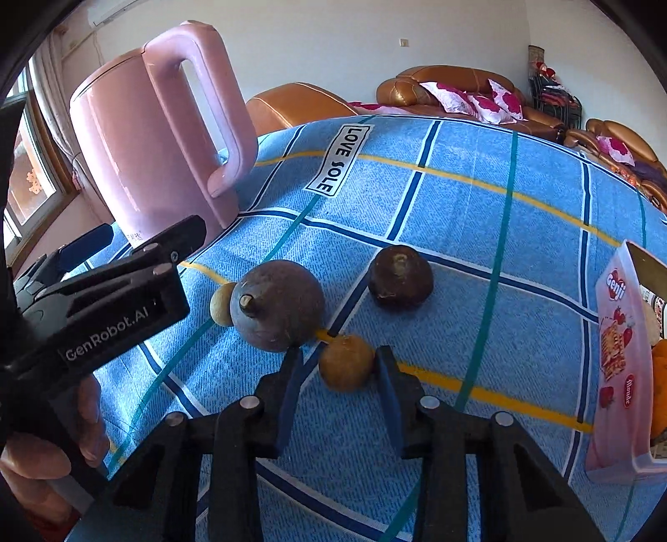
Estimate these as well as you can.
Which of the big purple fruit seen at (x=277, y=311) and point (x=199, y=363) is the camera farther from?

Point (x=199, y=363).

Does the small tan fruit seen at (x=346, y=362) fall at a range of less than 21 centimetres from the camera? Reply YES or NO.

YES.

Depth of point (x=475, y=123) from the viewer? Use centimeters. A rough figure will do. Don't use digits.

Nineteen centimetres.

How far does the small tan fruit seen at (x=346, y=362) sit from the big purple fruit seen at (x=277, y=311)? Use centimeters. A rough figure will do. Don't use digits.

Four centimetres.

